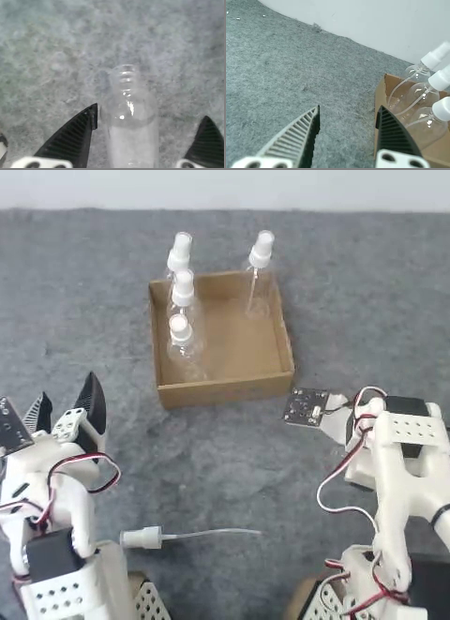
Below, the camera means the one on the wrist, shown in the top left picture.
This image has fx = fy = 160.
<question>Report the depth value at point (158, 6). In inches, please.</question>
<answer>Somewhere near 4 in.</answer>
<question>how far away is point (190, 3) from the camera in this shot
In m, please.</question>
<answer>I'd estimate 0.11 m.</answer>
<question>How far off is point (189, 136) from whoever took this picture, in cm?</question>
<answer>Point (189, 136) sits about 17 cm away.</answer>
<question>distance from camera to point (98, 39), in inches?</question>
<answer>About 5 in.</answer>
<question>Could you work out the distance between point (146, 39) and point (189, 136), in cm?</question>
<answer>They're about 11 cm apart.</answer>
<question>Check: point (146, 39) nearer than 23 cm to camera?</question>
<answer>yes</answer>
